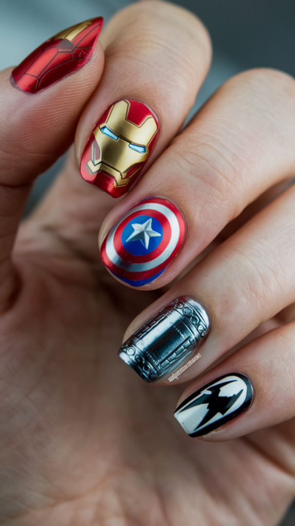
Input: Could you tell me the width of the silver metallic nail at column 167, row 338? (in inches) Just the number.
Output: 0.3
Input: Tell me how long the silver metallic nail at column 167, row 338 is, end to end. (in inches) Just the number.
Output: 0.6
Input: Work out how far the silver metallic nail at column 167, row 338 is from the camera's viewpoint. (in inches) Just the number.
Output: 3.0
